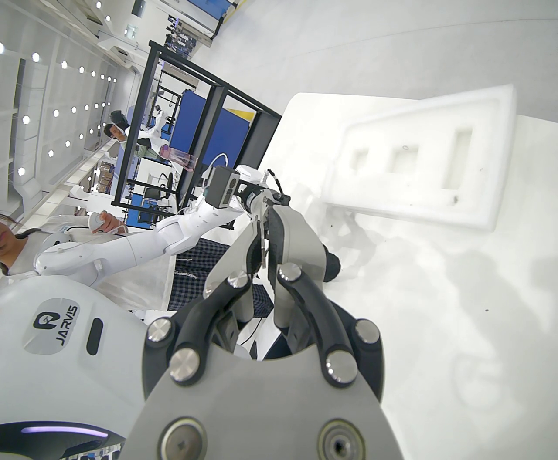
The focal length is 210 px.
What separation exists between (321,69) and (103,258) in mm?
1875

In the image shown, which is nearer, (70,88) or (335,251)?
(335,251)

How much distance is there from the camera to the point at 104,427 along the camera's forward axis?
0.278m

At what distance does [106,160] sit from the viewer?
5.070 metres

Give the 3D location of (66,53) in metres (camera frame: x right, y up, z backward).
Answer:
(-4.340, 3.541, -3.972)

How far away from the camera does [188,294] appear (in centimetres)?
85.8

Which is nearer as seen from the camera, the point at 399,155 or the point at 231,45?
the point at 399,155

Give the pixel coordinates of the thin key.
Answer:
[263, 246]

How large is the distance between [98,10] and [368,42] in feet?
21.096

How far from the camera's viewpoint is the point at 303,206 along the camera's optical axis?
1.990ft

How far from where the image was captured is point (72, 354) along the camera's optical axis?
288 mm

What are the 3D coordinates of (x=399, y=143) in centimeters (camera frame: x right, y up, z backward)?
(24.4, 14.3, -38.1)

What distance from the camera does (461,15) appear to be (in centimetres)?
86.5

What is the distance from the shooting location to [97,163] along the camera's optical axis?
4.981m

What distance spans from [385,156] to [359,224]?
0.148 metres

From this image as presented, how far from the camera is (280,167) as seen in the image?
0.743 metres

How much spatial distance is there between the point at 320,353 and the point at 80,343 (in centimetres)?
43.0

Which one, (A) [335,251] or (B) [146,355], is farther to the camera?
(A) [335,251]
